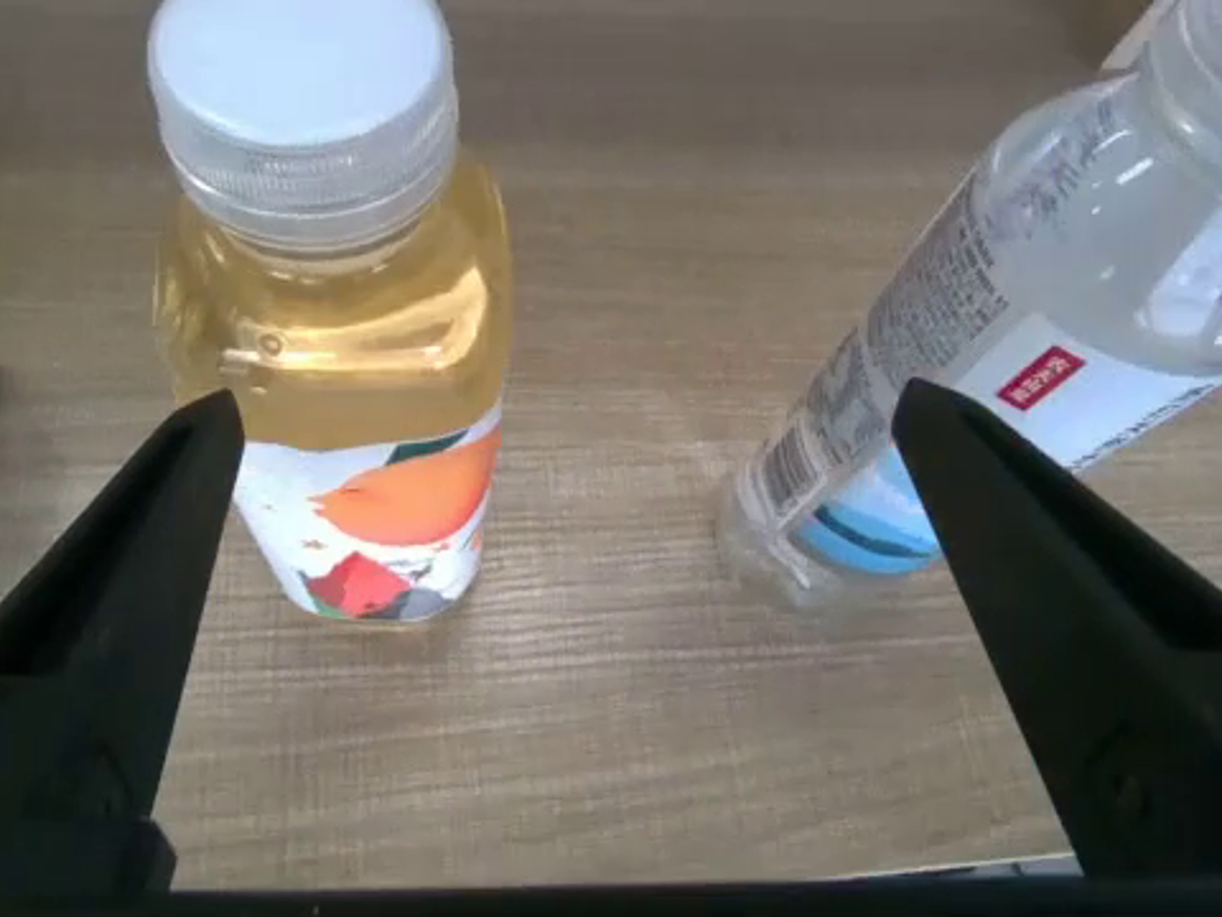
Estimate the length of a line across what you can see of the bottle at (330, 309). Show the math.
Physical size ~ 5.6 cm
Opposite edges: (156, 314), (509, 304)
Size in pixels = sqrt((509 - 156)**2 + (314 - 304)**2) = 353 px
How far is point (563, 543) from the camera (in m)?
0.273
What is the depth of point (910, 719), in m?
0.256
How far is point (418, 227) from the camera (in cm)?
11.7
